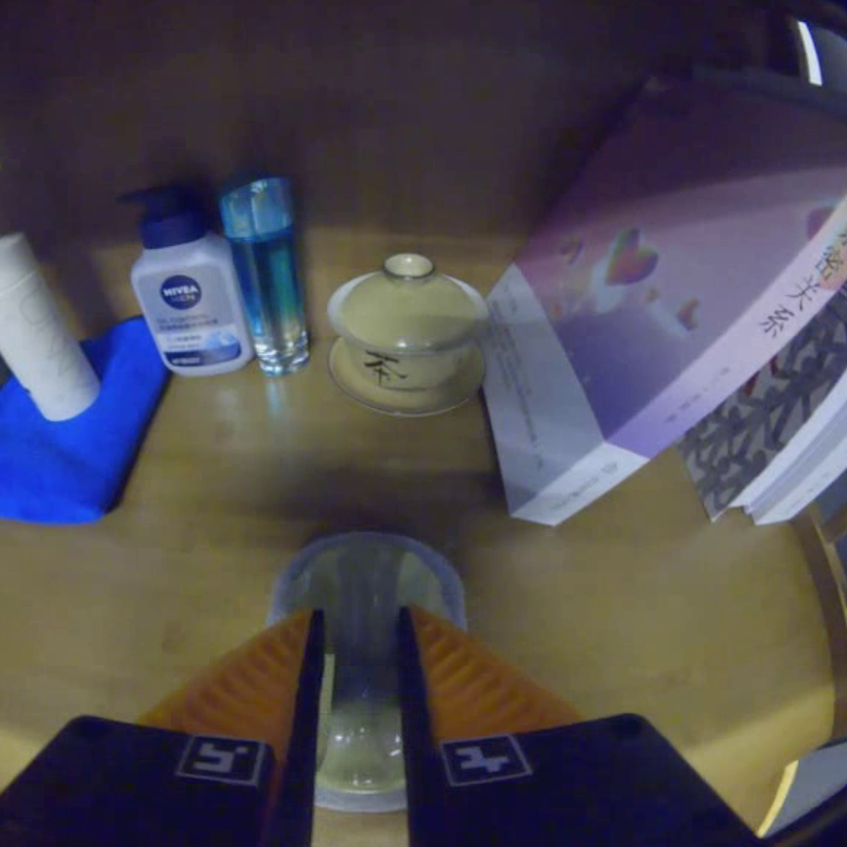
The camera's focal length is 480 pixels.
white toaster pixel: Not in view.
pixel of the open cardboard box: Not in frame.
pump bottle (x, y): x=187, y=289
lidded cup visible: Yes.
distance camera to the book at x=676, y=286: 136 mm.
